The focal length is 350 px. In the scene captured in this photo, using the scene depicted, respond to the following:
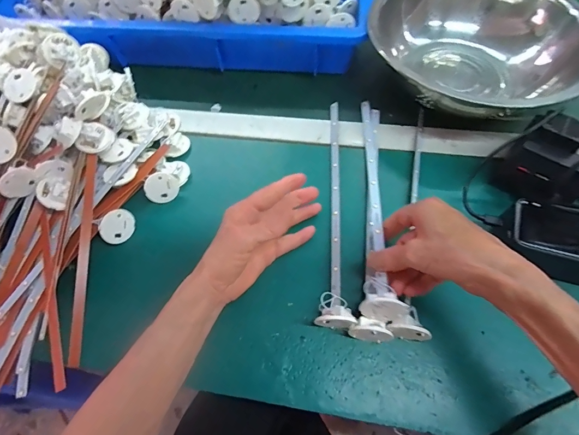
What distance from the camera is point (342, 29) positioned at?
446 mm

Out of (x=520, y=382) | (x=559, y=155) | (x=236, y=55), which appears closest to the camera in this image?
(x=520, y=382)

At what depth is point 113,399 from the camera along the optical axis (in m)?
0.274

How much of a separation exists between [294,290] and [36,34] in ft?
1.411

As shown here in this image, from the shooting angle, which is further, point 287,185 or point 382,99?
point 382,99

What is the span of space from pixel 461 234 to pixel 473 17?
13.92 inches

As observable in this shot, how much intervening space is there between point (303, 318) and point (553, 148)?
1.003ft

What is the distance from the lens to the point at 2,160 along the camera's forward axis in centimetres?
35.4

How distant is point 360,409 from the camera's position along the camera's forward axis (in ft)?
1.036

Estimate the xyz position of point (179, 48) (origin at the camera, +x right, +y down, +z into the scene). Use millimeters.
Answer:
(-157, -240, 484)

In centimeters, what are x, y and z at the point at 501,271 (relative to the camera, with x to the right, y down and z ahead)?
(14.1, 3.6, 24.2)

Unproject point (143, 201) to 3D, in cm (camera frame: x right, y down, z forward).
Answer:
(-17.7, -1.9, 40.9)

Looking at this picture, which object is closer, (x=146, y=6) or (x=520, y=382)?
(x=520, y=382)

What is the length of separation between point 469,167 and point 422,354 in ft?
0.728

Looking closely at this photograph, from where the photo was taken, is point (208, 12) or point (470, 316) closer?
point (470, 316)

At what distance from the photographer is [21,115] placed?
38.0 centimetres

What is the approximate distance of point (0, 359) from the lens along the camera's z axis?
1.038 ft

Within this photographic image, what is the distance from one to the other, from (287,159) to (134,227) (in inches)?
8.07

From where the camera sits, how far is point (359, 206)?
0.412 m

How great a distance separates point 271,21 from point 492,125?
1.032ft

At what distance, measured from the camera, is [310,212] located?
1.280 feet

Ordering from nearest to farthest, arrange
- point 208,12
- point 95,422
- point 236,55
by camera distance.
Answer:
point 95,422 < point 208,12 < point 236,55

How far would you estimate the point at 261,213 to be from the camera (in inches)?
13.81
